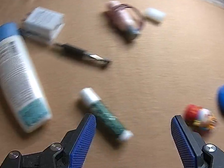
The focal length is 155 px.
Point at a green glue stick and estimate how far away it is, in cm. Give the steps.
Location: (105, 115)
Opposite edges: (81, 90), (127, 140)
Span in pixels = √((127 − 81)² + (140 − 90)²) = 68 px
Real span ≈ 7.7 cm
Depth = focal length × real span ÷ span in pixels = 155 × 7.7 ÷ 68 = 17.6 cm
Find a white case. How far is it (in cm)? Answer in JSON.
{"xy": [155, 14], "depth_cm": 25.9}
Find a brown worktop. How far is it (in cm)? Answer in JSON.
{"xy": [158, 60], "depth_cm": 23.1}
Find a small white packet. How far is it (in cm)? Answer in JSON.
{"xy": [43, 22], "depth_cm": 17.9}
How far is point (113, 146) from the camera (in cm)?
16.7
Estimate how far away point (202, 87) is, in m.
0.234
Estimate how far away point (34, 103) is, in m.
0.141
